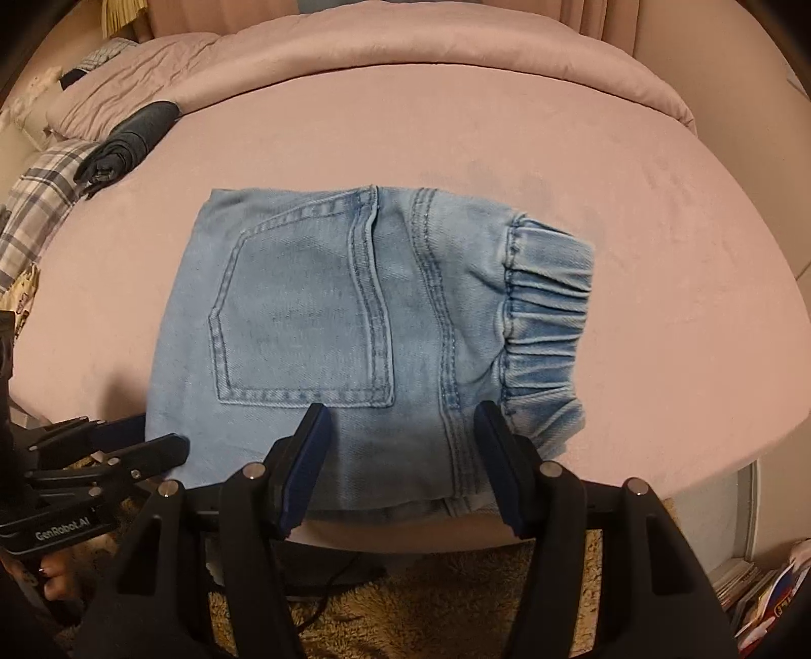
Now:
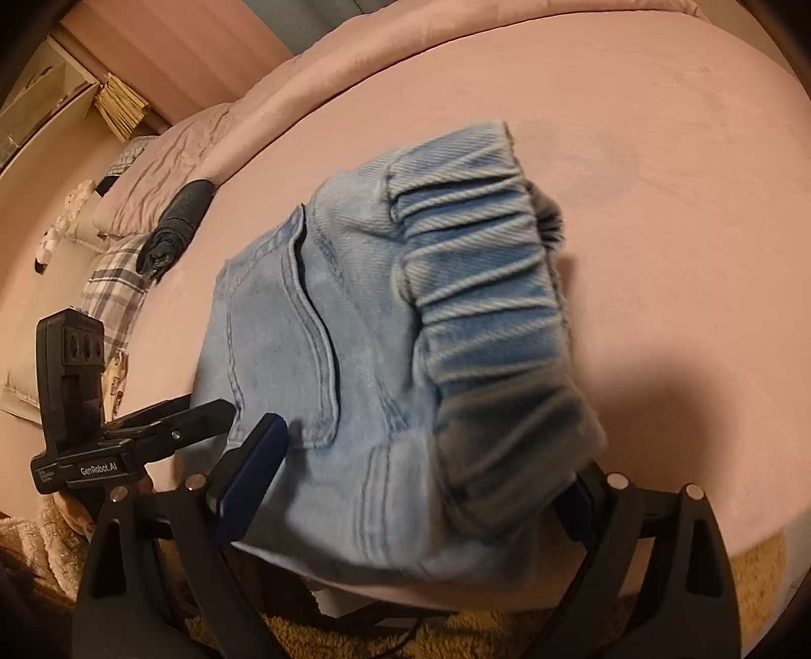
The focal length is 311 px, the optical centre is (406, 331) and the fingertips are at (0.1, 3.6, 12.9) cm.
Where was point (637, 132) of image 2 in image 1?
[610, 216]
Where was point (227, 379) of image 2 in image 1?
[206, 324]
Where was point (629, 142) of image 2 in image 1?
[603, 222]
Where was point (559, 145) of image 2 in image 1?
[553, 206]
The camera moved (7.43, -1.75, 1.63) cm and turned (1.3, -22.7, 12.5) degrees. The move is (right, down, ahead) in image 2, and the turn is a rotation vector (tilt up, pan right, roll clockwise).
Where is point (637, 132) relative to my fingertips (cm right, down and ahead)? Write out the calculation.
In image 1: (610, 216)
Lens distortion: too large to triangulate
Estimated depth ≈ 11.2 cm
Right of the camera ≈ 13.3 cm
Down from the camera ≈ -11.5 cm
Offset = (right, down, depth) − fingertips = (13.3, -11.5, 11.2) − (0.1, 3.6, 12.9) = (13.2, -15.1, -1.7) cm
Between the fingers? no
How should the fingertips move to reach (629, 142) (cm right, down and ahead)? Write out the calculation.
In image 1: (603, 222)
Lens distortion: too large to triangulate
Estimated depth ≈ 11.3 cm
Right of the camera ≈ 12.3 cm
Down from the camera ≈ -10.4 cm
Offset = (right, down, depth) − fingertips = (12.3, -10.4, 11.3) − (0.1, 3.6, 12.9) = (12.2, -14.0, -1.6) cm
Between the fingers? no
